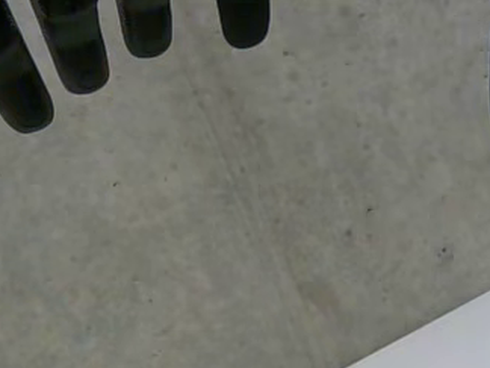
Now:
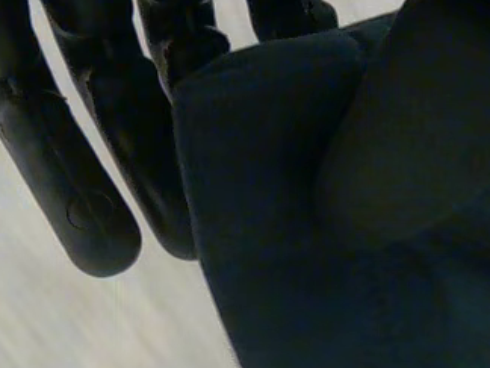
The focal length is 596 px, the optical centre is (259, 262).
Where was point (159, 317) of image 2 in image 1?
[216, 295]
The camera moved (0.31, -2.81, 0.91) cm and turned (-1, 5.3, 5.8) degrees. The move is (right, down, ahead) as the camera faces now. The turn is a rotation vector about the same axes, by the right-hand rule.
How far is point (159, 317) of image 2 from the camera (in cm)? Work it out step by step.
Match in image 1: (216, 295)
Lens distortion: small
Without the rotation = (216, 295) rotated by (1, -5.3, -5.8) degrees = (163, 292)
Shift in y = 292 - 317 = -25 px
Pixels from centre = 292 - 262 = 30 px
Depth = (focal length × move down - pixels from centre × move ahead) / shift = (596 × (-2.81) - 30 × 0.91) / (-25) = (-1674.76 - 27.3) / (-25) = -1702.06 / (-25) = 68.1 cm
